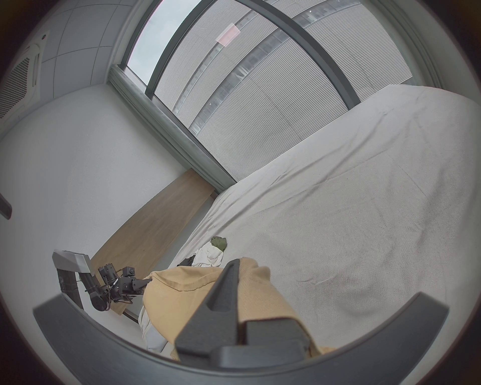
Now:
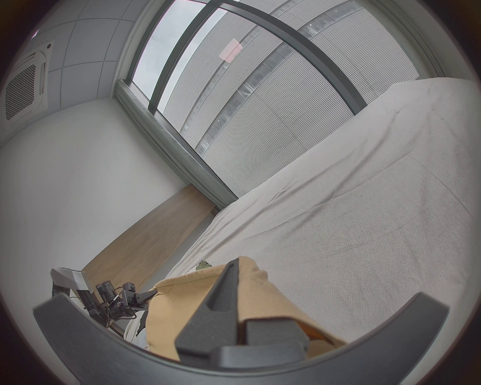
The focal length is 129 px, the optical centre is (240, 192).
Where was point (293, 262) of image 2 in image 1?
[299, 224]
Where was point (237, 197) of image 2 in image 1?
[236, 180]
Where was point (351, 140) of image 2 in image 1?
[343, 134]
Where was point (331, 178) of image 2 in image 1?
[325, 165]
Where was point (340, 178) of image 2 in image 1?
[332, 165]
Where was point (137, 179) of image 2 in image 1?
[138, 165]
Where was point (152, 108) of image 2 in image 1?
[150, 93]
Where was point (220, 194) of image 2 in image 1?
[220, 178]
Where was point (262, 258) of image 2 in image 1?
[273, 225]
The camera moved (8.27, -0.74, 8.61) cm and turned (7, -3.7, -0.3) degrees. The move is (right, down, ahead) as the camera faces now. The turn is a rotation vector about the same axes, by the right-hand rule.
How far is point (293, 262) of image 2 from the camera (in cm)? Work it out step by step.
In image 1: (299, 224)
Lens distortion: too large to triangulate
Depth: about 22.9 cm
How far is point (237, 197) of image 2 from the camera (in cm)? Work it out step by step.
In image 1: (236, 180)
Lens distortion: small
With the camera's turn undone = (236, 180) rotated by (-7, 3.7, 0.3) degrees = (244, 196)
Parallax in x = 244 - 237 = 7 px, too small to triangulate
Depth: about 141.8 cm
